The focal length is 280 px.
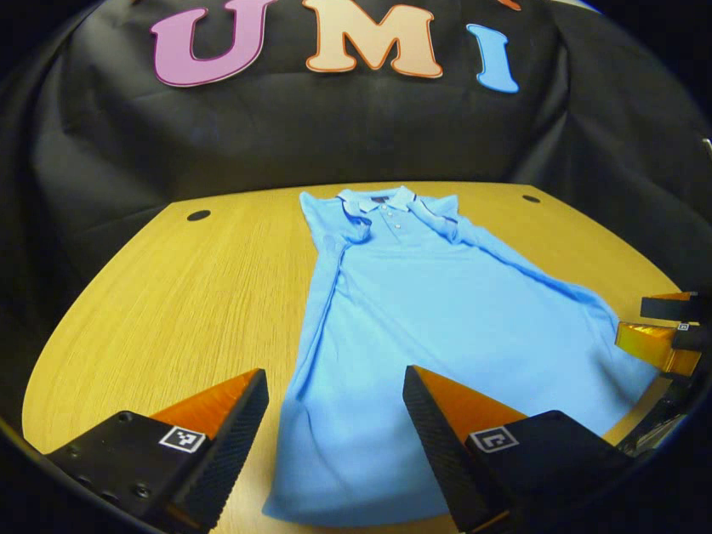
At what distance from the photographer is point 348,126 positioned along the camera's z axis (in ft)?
1.797

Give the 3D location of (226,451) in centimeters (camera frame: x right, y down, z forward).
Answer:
(-4.5, 7.7, 6.8)

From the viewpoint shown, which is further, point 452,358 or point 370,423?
point 452,358

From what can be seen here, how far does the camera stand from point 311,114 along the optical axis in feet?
1.677

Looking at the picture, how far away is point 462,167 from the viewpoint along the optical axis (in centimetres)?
67.1

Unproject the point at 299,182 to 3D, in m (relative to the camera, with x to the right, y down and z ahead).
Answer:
(-0.134, -0.233, 0.621)

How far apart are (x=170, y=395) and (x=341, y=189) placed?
1.862ft

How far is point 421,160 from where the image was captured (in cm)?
63.8

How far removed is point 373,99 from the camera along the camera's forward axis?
514 millimetres

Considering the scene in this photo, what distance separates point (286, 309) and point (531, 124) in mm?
901

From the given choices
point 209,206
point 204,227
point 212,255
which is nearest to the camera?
point 212,255

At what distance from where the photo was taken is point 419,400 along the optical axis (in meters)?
0.118

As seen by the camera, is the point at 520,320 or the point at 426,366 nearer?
the point at 426,366

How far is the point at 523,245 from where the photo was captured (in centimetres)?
39.8

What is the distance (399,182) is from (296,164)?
26.3cm

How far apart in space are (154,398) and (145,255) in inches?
12.22

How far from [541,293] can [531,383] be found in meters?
0.152

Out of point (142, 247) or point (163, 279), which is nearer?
point (163, 279)

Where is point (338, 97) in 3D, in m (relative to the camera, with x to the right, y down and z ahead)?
(-0.033, -0.428, 0.496)

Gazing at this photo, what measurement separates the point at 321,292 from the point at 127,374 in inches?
9.44

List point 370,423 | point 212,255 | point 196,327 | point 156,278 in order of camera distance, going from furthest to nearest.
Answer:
point 212,255, point 156,278, point 196,327, point 370,423

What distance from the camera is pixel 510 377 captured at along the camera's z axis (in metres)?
0.199

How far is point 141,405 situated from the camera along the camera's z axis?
0.506 feet
